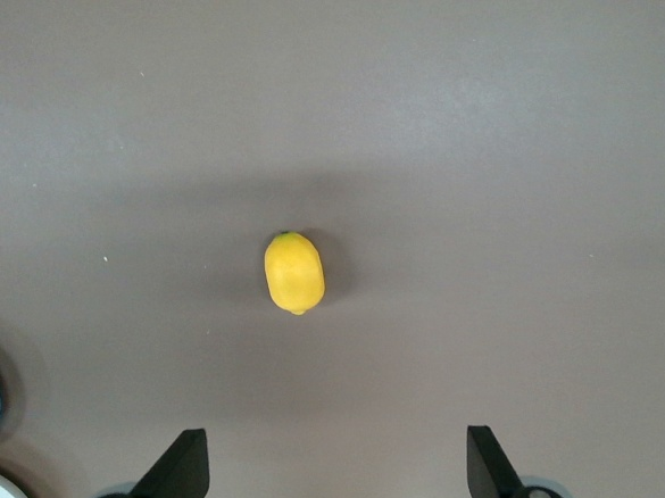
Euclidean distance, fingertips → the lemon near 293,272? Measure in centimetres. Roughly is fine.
30 cm.
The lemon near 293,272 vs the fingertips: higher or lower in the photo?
Higher.
